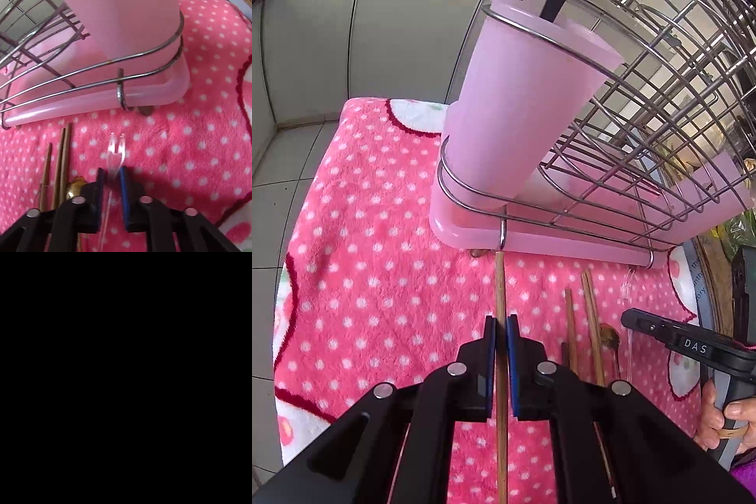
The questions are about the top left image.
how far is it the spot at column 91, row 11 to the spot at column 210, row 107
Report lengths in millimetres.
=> about 116 mm
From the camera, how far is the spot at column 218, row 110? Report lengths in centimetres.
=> about 11.3 cm
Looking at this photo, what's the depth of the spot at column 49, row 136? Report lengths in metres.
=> about 0.162 m
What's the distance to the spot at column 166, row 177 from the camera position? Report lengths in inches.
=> about 4.4 in
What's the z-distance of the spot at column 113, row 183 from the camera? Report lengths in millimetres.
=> about 124 mm
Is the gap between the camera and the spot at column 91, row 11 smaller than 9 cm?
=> yes
